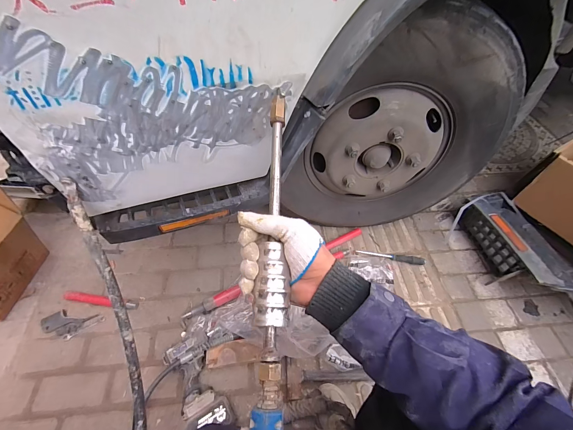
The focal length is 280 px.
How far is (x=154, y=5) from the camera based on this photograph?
32.0 cm

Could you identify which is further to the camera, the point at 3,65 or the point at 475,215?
the point at 475,215

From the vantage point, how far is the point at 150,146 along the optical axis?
1.494 feet

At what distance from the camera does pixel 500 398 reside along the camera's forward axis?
26.2 centimetres

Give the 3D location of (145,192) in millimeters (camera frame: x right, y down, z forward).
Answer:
(-278, -44, 541)

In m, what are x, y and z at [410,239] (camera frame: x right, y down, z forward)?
(0.499, 0.098, 1.109)

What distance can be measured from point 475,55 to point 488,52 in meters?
0.029

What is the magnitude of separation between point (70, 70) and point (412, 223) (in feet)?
3.801

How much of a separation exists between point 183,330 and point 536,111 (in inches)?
89.97

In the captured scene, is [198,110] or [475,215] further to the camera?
[475,215]

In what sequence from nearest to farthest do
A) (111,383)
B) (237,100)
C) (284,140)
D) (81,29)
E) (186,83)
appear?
(81,29)
(186,83)
(237,100)
(284,140)
(111,383)

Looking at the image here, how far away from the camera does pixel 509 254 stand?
0.929 metres

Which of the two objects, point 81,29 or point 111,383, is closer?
point 81,29

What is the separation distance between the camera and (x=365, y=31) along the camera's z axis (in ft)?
1.371

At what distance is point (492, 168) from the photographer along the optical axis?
142.4 cm

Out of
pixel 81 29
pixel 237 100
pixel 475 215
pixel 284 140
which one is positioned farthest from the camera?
pixel 475 215

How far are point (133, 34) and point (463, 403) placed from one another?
1.797 ft

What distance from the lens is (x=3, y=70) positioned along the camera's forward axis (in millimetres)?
319

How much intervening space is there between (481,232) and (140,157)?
1160 mm

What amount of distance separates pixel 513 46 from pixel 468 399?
74.1cm

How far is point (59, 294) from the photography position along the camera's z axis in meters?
0.953

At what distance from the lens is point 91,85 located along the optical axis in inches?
14.12

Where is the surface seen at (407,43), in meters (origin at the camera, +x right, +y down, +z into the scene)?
(0.260, -0.366, 0.588)
